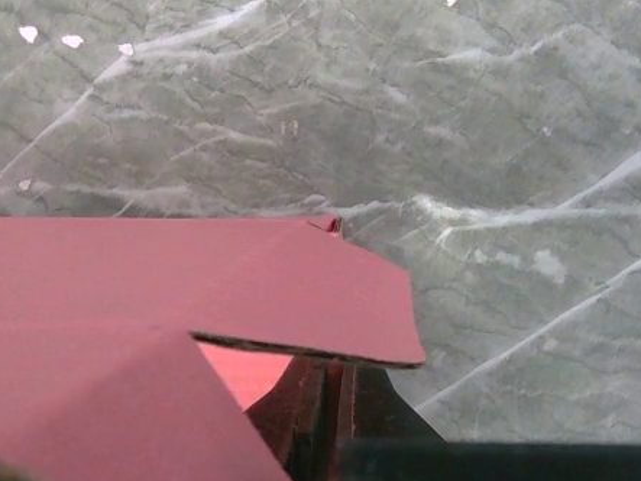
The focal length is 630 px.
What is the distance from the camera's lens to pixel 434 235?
14.4cm

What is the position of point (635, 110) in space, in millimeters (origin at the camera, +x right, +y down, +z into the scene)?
(67, -28, 130)

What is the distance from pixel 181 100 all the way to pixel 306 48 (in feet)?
0.104

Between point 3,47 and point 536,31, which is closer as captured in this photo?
point 536,31

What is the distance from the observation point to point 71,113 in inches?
6.12

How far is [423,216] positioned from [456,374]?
0.129 ft

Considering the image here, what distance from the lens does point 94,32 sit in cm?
15.1

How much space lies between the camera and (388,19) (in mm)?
137

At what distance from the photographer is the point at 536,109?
13.4cm

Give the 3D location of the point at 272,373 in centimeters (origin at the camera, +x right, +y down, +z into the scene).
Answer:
(-1.2, 3.3, 15.5)

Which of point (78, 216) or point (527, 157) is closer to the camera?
point (527, 157)

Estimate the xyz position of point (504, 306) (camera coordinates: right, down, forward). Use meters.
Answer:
(0.043, 0.015, 0.144)

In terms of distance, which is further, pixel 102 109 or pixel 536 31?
pixel 102 109

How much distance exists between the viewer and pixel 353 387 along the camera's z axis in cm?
10.6

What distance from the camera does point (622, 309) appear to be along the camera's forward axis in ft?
0.453

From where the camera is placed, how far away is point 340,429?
0.090m

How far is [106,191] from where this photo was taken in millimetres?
158

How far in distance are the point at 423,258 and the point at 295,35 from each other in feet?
0.188

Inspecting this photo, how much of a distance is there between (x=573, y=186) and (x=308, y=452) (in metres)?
0.088

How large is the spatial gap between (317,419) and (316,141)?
0.072 metres
